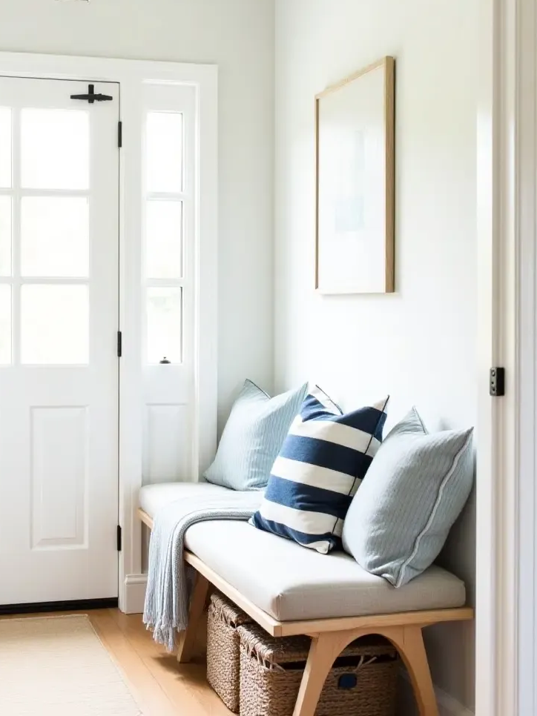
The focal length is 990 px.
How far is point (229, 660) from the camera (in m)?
3.00
